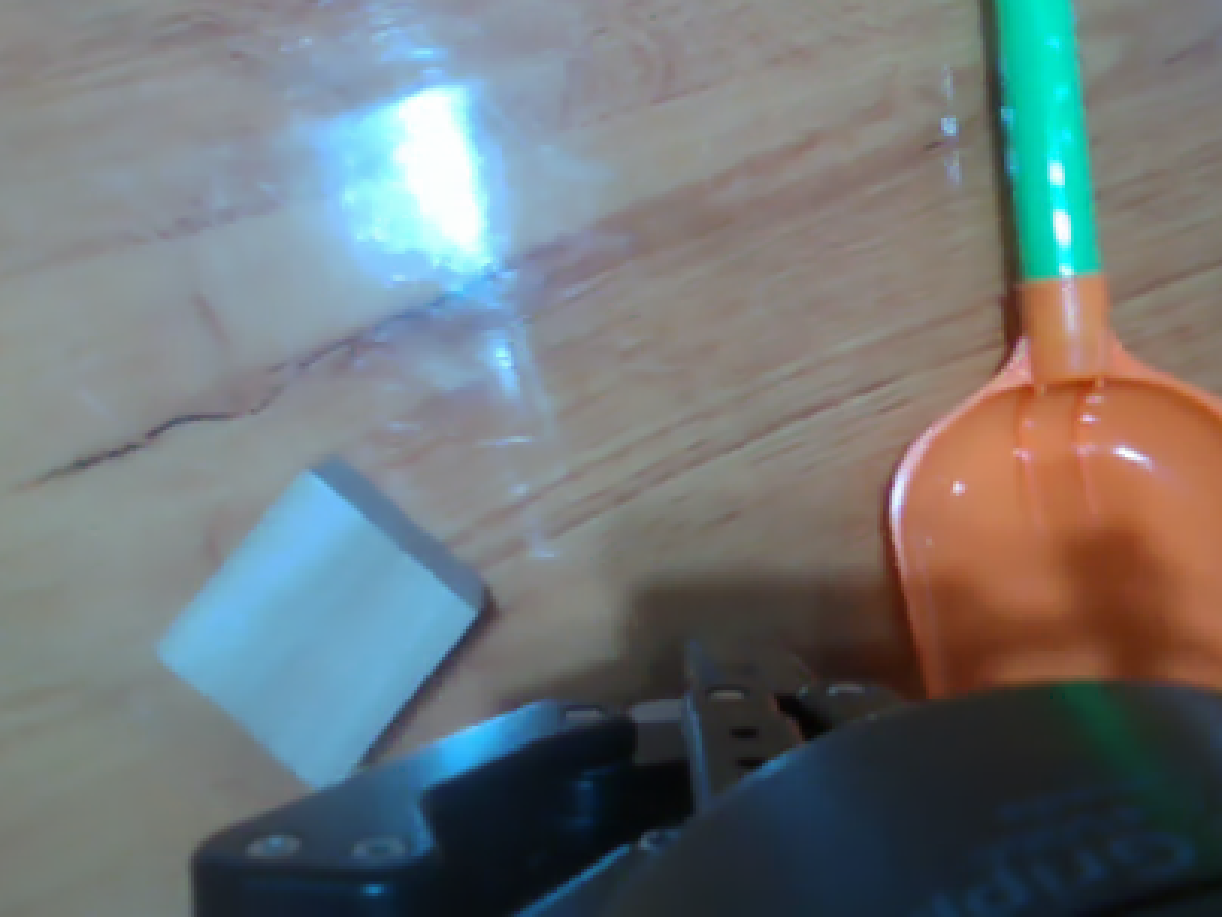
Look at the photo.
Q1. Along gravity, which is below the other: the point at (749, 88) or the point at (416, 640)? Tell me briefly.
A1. It's the point at (749, 88).

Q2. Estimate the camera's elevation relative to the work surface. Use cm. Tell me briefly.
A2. It's 40.2 cm up.

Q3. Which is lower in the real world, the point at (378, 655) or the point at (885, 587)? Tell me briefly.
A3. It's the point at (885, 587).

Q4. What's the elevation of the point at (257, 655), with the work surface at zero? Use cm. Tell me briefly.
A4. It's 5.9 cm up.

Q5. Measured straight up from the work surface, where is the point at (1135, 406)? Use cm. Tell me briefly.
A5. Its height is 2.0 cm.

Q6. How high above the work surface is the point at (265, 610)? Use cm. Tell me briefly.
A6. Its height is 5.9 cm.

